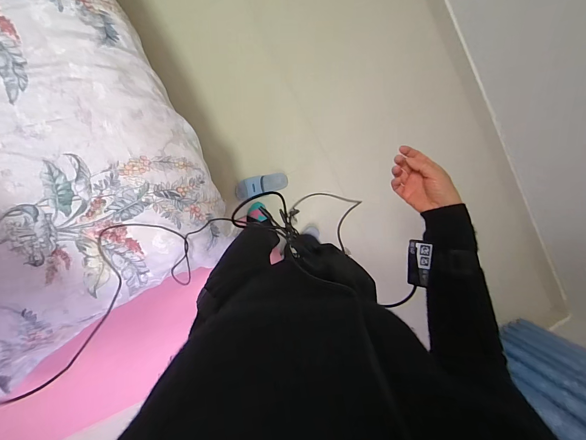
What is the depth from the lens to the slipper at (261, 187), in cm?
134.6
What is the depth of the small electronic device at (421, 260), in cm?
44.7
